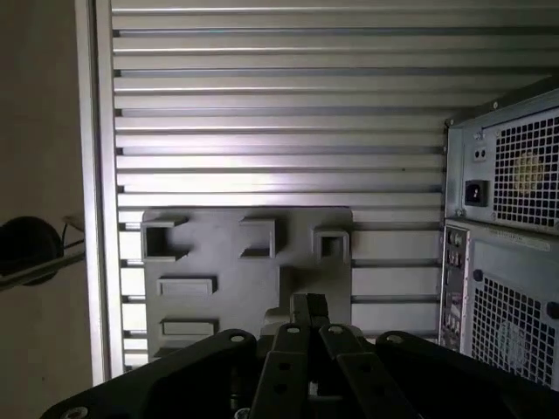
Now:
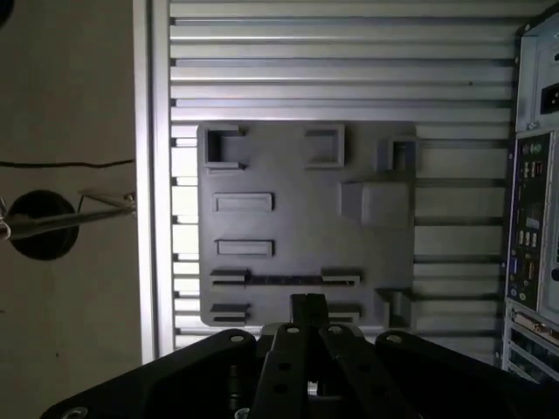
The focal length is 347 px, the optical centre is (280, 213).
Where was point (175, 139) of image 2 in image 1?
[123, 223]
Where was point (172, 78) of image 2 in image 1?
[118, 166]
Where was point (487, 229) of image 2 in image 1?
[423, 306]
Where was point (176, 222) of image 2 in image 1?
[126, 301]
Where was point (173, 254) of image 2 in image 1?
[123, 331]
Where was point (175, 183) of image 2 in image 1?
[123, 265]
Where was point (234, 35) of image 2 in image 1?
[175, 126]
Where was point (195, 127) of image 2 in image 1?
[141, 212]
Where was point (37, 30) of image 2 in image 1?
[20, 60]
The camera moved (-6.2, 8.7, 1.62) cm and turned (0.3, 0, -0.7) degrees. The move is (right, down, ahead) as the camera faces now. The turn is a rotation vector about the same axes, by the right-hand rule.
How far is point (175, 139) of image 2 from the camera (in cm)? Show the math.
In image 1: (123, 223)
Lens distortion: small
Corrected for the turn = (123, 223) rotated by (-0.3, 0, 0.7) degrees = (123, 223)
Shift in y = 223 - 139 = 84 px
Pixels from centre = 223 - 213 = 10 px
Depth = (focal length * move down - pixels from centre * move ahead) / shift = (347 * 8.7 - 10 * 1.62) / 84 = (3018.9 - 16.2) / 84 = 3002.7 / 84 = 35.7 cm
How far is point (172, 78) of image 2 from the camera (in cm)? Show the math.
In image 1: (118, 166)
Lens distortion: small
Corrected for the turn = (118, 166) rotated by (-0.3, 0, 0.7) degrees = (119, 166)
Shift in y = 166 - 78 = 88 px
Pixels from centre = 166 - 213 = -47 px
Depth = (focal length * move down - pixels from centre * move ahead) / shift = (347 * 8.7 - (-47) * 1.62) / 88 = (3018.9 - (-76.14)) / 88 = 3095.04 / 88 = 35.2 cm
